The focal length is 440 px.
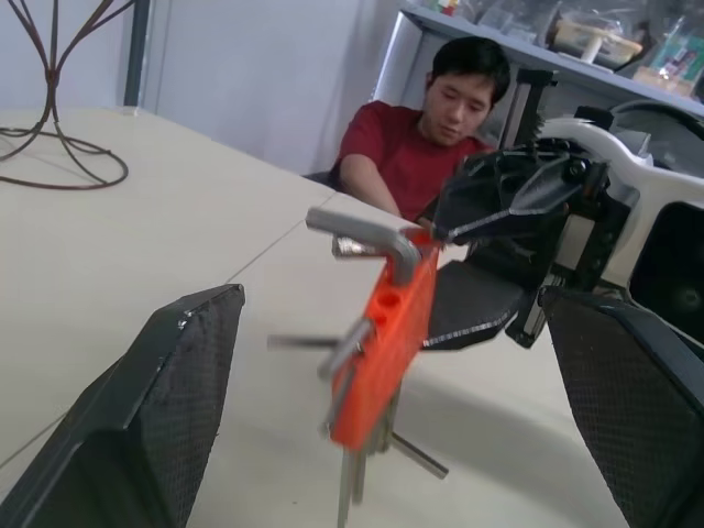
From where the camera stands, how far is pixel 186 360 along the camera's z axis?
70mm

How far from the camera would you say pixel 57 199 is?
1.283 feet

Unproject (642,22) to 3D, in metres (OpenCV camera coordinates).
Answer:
(0.871, -0.731, 1.283)

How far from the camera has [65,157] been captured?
0.469 metres

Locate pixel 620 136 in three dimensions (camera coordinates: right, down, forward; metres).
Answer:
(0.110, -0.053, 0.176)

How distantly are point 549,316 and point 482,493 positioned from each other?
0.201 metres

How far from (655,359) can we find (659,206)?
9.5 cm

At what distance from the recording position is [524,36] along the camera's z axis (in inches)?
54.04

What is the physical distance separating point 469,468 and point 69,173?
459mm

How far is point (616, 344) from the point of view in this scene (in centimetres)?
7.3

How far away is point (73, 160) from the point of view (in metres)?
0.470

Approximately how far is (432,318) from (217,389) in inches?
2.65

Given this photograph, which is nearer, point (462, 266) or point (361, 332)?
point (361, 332)

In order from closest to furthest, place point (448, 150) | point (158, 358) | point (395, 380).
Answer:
1. point (158, 358)
2. point (395, 380)
3. point (448, 150)

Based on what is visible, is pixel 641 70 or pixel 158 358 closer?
pixel 158 358

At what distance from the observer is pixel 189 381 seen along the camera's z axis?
71mm

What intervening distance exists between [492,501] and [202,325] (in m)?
0.242

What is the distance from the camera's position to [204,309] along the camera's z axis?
0.078 metres

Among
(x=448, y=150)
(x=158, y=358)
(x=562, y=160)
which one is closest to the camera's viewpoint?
(x=158, y=358)

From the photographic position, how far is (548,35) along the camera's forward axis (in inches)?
53.30

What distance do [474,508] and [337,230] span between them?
0.222 meters

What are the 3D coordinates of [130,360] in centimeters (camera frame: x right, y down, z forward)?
(-3.3, 1.4, 6.5)

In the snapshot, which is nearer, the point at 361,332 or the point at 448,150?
the point at 361,332
